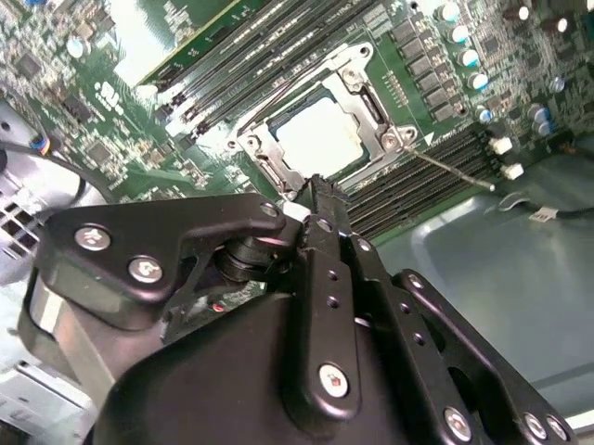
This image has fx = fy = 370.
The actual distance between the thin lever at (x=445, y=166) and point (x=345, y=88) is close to 3.2 in.
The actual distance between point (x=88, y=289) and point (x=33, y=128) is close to 8.6 in.
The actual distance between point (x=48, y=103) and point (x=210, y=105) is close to 3.9 in.
